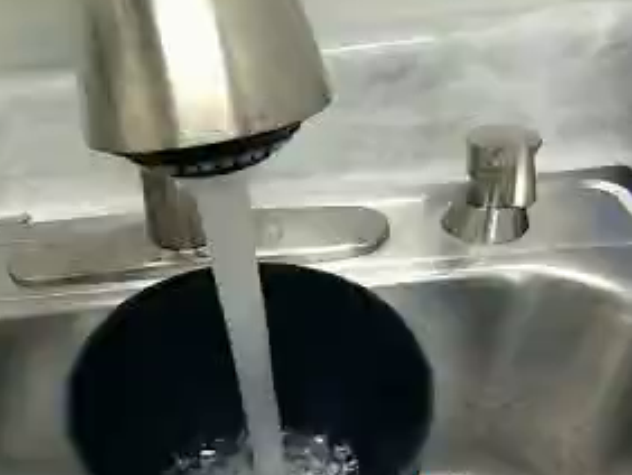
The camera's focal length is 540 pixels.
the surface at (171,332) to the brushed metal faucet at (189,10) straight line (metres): 0.070
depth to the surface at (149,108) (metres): 0.105
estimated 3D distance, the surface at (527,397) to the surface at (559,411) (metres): 0.020
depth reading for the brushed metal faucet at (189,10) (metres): 0.109
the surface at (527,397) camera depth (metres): 0.368
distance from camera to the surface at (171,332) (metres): 0.133
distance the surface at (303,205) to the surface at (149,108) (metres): 0.308
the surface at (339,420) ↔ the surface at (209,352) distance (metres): 0.040
